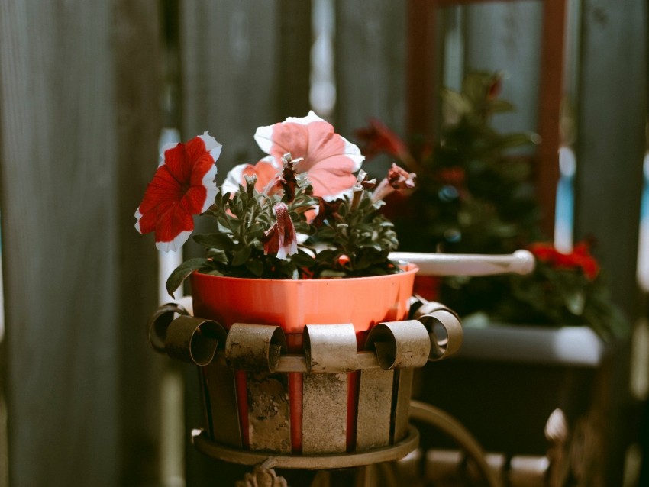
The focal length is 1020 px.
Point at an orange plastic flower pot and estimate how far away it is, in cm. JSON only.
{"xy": [302, 313], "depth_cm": 64.5}
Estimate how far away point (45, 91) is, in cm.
86.6
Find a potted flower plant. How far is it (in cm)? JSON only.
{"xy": [282, 277], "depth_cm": 66.8}
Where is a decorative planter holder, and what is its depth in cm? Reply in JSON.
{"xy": [314, 360], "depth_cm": 61.6}
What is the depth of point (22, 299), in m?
0.858
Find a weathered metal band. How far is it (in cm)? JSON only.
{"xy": [308, 459], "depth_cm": 64.3}
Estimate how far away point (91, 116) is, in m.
0.921
